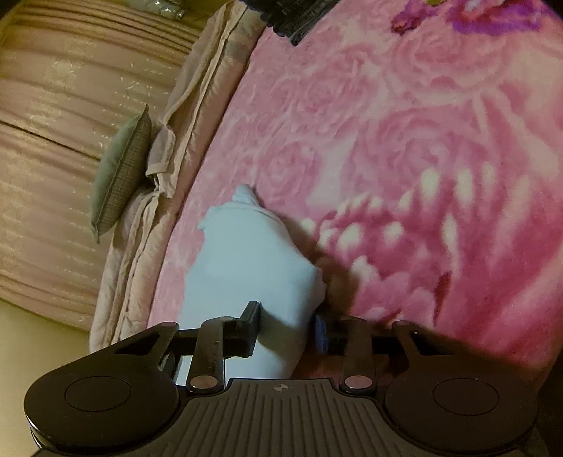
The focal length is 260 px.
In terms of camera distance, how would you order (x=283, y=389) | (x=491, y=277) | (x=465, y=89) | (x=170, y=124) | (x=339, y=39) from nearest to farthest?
(x=283, y=389)
(x=491, y=277)
(x=465, y=89)
(x=339, y=39)
(x=170, y=124)

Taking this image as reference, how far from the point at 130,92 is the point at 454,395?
2023mm

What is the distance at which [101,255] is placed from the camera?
5.279 ft

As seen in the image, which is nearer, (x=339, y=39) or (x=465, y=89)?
(x=465, y=89)

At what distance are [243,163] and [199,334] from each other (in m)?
0.315

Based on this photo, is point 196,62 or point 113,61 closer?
point 196,62

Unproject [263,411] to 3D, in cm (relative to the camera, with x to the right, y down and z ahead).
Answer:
(-0.4, 3.9, 4.8)

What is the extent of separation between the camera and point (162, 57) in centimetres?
145.5

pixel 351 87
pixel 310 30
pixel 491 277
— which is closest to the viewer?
pixel 491 277

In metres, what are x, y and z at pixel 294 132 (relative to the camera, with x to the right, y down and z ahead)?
(0.013, -0.099, 0.262)

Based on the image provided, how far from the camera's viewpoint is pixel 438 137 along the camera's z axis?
0.117 m

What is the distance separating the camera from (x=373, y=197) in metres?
0.146

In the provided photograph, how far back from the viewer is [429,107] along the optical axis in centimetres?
12.5

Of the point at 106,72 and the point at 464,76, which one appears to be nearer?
the point at 464,76

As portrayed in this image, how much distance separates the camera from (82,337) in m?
1.592

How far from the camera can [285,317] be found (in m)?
0.126

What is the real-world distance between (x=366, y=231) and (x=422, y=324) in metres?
0.062

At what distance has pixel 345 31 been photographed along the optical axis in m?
0.248

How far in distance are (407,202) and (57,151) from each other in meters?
2.042

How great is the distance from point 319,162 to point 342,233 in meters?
0.073

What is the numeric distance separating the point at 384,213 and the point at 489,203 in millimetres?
59

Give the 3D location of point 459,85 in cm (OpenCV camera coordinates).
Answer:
(10.0, -8.3, 10.9)

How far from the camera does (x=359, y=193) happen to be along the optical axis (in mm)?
157
